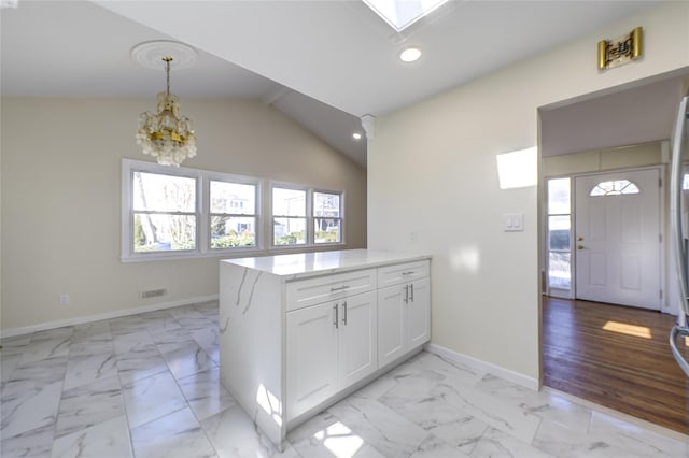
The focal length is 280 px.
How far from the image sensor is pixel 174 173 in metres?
4.31

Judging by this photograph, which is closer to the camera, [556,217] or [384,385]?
[384,385]

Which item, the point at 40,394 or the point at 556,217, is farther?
the point at 556,217

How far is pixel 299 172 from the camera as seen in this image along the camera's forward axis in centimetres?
598

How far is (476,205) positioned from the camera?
2404 mm

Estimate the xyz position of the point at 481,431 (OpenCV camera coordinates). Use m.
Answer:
(0.80, 1.19, 1.66)

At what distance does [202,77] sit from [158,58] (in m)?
0.83

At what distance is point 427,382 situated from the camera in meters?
2.19

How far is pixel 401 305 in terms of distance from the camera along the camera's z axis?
2.35m

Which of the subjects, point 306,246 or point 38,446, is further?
point 306,246

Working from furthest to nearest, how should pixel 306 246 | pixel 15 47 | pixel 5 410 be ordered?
pixel 306 246 > pixel 15 47 > pixel 5 410

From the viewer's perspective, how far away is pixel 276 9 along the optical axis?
160 centimetres

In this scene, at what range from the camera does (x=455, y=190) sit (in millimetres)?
2533

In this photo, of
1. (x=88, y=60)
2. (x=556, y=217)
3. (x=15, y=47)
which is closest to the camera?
(x=15, y=47)

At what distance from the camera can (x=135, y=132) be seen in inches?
156

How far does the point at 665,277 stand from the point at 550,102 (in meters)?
3.91

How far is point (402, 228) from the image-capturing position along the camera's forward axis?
9.68 ft

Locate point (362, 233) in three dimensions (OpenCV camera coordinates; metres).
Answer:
(0.47, 0.13, 7.50)

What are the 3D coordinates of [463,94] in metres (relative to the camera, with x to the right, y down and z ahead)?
(1.03, -1.17, 2.47)

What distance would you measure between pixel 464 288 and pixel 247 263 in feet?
5.99

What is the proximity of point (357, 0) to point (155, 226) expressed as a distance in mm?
4105

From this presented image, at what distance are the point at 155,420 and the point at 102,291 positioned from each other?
2.84 meters

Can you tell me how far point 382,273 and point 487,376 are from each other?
1191 millimetres
